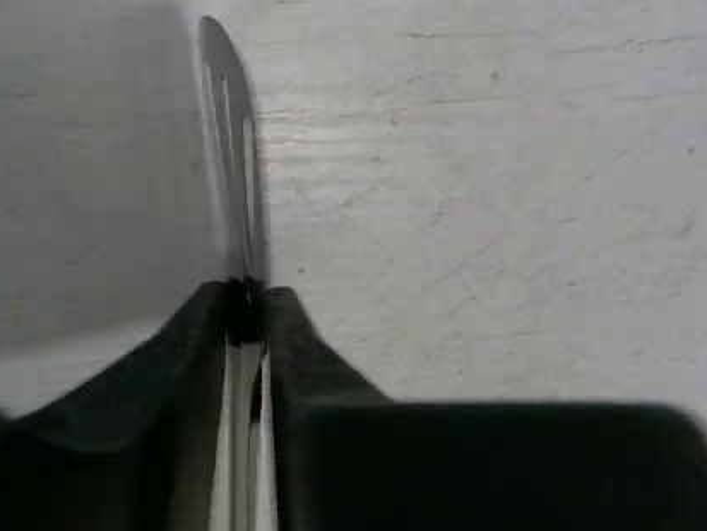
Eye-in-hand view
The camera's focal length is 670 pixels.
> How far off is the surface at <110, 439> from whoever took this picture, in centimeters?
roughly 6.3cm
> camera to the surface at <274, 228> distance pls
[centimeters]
roughly 15.0cm
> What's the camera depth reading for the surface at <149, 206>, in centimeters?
roughly 13.6cm
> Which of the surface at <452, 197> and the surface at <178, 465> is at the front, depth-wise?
the surface at <178, 465>
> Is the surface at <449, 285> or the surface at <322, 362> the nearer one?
the surface at <322, 362>
